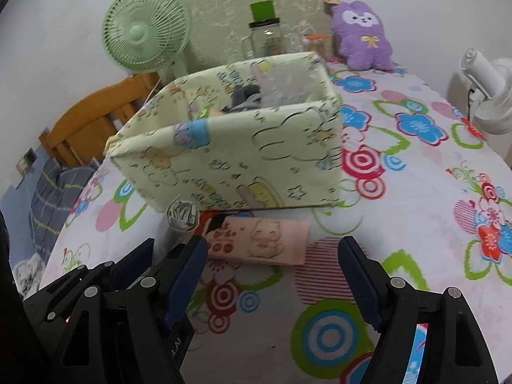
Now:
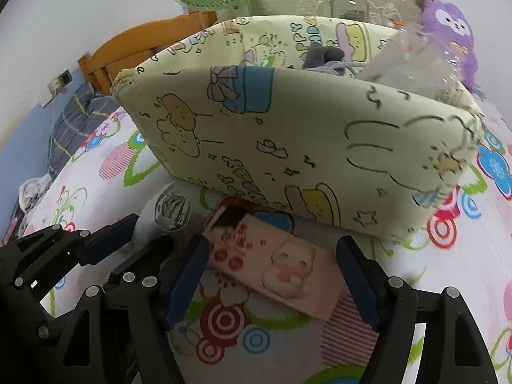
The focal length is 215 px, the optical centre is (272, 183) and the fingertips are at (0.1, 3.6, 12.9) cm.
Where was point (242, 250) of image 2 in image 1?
[230, 238]
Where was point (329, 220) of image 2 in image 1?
[274, 203]
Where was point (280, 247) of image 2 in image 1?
[255, 227]
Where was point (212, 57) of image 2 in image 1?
[166, 115]
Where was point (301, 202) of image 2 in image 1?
[250, 195]
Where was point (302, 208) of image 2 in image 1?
[253, 200]
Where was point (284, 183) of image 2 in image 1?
[235, 186]
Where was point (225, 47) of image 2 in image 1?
[174, 105]
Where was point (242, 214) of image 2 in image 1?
[223, 217]
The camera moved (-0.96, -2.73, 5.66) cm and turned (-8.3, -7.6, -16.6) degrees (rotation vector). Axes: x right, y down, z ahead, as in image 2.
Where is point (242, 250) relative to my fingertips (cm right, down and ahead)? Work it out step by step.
In image 1: (230, 238)
Lens distortion: small
Without the rotation = (230, 238) rotated by (8.3, 7.6, 16.6) degrees = (250, 196)
Parallax in y = 196 − 250 = -54 px
Pixels from centre = 196 − 183 = 13 px
Depth = (focal length × move down − pixels from centre × move ahead) ÷ parallax = (215 × (-2.73) − 13 × 5.66) ÷ (-54) = (-586.95 − 73.58) ÷ (-54) = -660.53 ÷ (-54) = 12.2 cm
Right of the camera ≈ -1.7 cm
Down from the camera ≈ 4.0 cm
Offset = (right, down, depth) − fingertips = (-1.7, 4.0, 12.2) − (0.1, 3.6, 12.9) = (-1.8, 0.4, -0.7) cm
Between the fingers? yes
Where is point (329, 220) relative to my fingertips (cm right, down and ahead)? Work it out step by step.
In image 1: (274, 203)
Lens distortion: small
Without the rotation = (274, 203) rotated by (8.3, 7.6, 16.6) degrees = (301, 176)
Parallax in y = 176 − 220 = -44 px
Pixels from centre = 176 − 183 = -7 px
Depth = (focal length × move down − pixels from centre × move ahead) ÷ parallax = (215 × (-2.73) − (-7) × 5.66) ÷ (-44) = (-586.95 − (-39.62)) ÷ (-44) = -547.33 ÷ (-44) = 12.4 cm
Right of the camera = (x − centre x) × depth ÷ focal length = (329 − 272) × 12.4 ÷ 215 = 3.3 cm
Down from the camera = (y − centre y) × depth ÷ focal length = (220 − 183) × 12.4 ÷ 215 = 2.1 cm
Offset = (right, down, depth) − fingertips = (3.3, 2.1, 12.4) − (0.1, 3.6, 12.9) = (3.2, -1.5, -0.5) cm
Between the fingers? maybe
